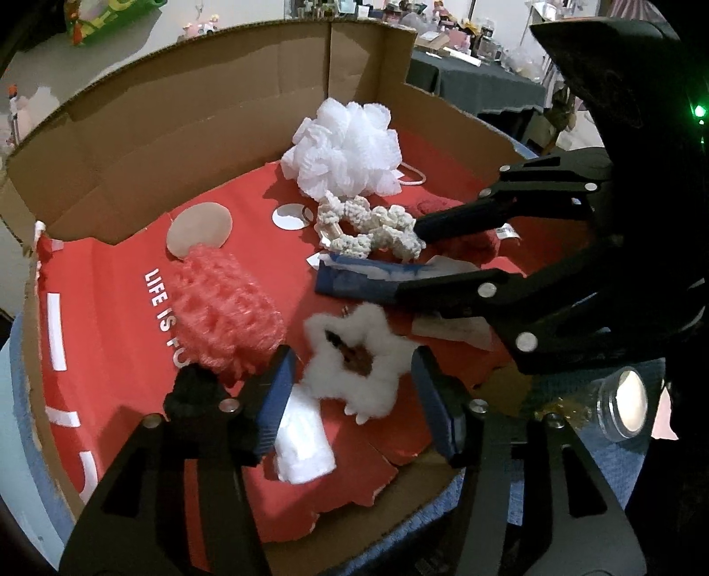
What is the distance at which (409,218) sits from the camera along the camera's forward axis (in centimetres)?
18.3

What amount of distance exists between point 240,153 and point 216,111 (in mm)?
49

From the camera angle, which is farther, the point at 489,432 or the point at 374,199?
the point at 374,199

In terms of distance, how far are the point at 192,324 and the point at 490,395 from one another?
14.5 centimetres

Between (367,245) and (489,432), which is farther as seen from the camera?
(367,245)

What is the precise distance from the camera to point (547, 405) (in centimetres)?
13.4

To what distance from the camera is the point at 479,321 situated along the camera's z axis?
0.163 meters

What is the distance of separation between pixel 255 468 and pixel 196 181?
22.0 cm

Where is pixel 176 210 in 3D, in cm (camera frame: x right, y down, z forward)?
(-15.4, -6.3, 19.8)

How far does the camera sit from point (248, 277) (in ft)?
0.370

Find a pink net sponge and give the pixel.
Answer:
[226, 305]

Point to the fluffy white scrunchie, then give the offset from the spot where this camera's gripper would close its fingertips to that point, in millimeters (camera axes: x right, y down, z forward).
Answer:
(354, 354), offset (2, 3, 10)

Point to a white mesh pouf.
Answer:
(346,146)

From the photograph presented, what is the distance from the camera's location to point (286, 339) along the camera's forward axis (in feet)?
0.494

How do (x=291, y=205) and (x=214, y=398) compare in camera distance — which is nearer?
(x=214, y=398)

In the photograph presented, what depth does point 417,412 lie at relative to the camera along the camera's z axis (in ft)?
0.426

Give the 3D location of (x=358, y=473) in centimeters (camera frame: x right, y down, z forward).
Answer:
(0.3, 9.4, 11.0)

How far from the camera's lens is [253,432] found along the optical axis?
0.071 m

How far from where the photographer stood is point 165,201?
0.188 m

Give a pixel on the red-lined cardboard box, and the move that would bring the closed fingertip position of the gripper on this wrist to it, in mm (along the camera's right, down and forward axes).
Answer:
[186, 146], offset (-130, -142, 37)

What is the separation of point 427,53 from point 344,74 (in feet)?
2.514
